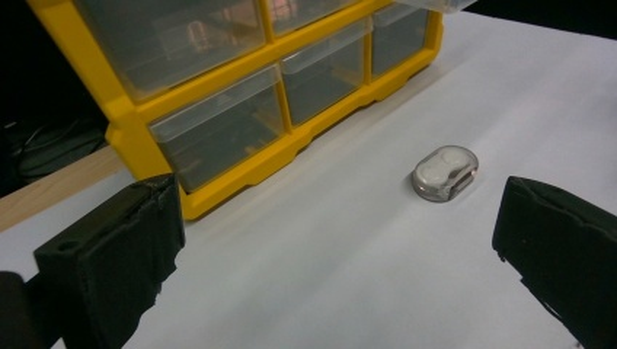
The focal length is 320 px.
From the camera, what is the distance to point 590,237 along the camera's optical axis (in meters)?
0.063

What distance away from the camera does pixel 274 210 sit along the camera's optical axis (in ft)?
0.962

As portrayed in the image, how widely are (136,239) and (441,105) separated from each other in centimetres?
37.8

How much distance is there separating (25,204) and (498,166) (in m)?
0.507

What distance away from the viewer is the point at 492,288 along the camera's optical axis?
22.2cm

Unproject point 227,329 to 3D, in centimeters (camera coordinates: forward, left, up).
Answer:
(22.2, 5.7, -10.9)

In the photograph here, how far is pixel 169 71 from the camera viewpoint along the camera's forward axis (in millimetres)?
219

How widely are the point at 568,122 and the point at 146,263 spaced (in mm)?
412

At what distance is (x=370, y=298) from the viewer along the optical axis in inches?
8.91

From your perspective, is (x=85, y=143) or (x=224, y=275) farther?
(x=85, y=143)

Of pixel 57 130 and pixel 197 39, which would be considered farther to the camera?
pixel 57 130

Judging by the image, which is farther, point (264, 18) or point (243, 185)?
point (243, 185)

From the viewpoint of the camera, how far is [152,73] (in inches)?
8.35

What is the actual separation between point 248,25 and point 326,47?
0.081 m

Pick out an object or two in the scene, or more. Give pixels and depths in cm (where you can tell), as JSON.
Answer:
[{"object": "yellow drawer cabinet", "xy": [240, 95], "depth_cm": 25.5}, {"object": "small clear oval case", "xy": [446, 173]}]

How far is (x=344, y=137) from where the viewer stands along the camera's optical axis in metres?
0.354

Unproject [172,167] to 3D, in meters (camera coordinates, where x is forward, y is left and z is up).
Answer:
(0.255, 0.110, 0.006)

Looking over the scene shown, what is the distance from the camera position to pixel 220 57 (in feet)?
0.787
